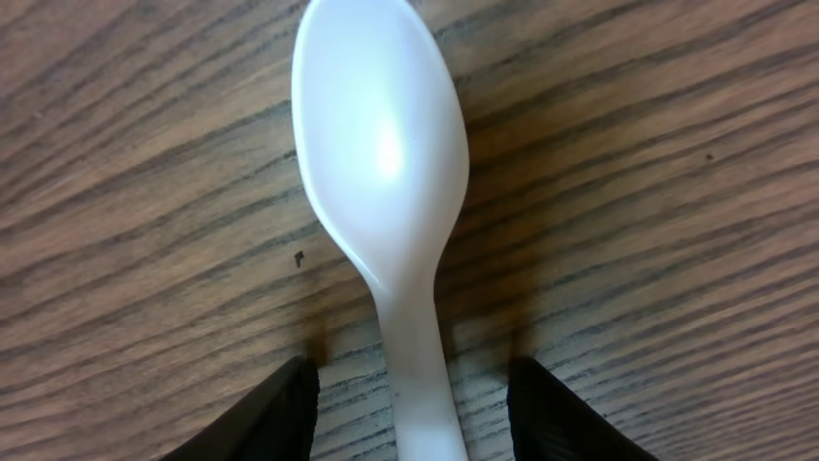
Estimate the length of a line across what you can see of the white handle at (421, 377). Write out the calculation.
Physical size ≈ 1.3 cm
Edge pixels: (390, 382), (447, 374)
Apparent size = sqrt((447 - 390)^2 + (382 - 374)^2) = 58 px
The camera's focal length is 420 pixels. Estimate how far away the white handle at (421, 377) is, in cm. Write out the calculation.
Depth = focal length * physical size / apparent size = 420 * 1.3 / 58 = 9.4 cm
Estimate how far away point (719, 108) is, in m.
0.082
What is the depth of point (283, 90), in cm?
8.6
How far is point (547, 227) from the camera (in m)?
0.091
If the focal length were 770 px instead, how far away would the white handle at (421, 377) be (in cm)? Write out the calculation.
Depth = focal length * physical size / apparent size = 770 * 1.3 / 58 = 17.3 cm
